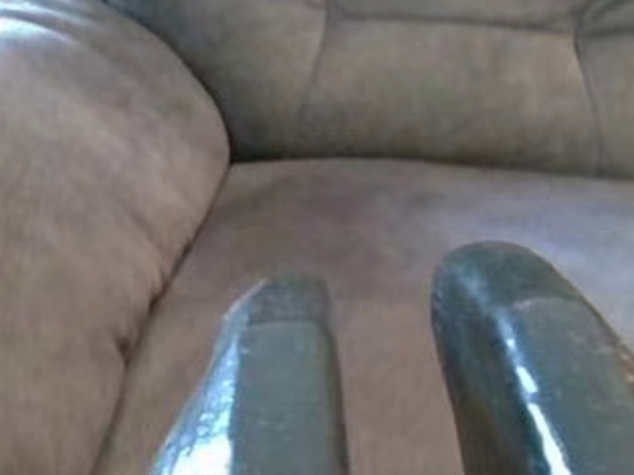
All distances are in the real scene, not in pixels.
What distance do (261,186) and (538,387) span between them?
595 mm

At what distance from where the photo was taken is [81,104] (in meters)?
0.504

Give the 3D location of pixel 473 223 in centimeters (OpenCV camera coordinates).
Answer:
(11.0, -1.0, 57.7)

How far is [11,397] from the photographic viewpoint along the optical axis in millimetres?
299

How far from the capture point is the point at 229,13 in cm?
70.2

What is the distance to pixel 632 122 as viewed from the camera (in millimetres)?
746

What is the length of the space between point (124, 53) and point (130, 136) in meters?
0.141

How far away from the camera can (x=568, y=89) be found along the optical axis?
2.406ft

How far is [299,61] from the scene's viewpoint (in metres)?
0.712

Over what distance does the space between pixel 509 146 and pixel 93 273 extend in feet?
1.493

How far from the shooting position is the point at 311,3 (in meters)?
0.710

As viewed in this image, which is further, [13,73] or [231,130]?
[231,130]

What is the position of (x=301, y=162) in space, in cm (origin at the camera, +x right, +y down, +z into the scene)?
(-1.4, -6.5, 70.7)

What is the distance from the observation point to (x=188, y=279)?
0.500m

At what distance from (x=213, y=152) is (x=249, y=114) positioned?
6.8cm

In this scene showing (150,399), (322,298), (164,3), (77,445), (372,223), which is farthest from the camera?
(164,3)

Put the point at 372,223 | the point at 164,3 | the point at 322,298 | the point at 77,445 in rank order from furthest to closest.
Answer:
the point at 164,3 > the point at 372,223 > the point at 77,445 > the point at 322,298

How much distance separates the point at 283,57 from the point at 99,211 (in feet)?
1.080

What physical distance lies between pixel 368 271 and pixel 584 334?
0.430m

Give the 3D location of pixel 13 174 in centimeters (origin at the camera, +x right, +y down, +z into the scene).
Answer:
(-14.6, -3.0, 38.6)

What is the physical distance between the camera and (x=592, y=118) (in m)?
0.738

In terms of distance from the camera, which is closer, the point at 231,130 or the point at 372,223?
the point at 372,223
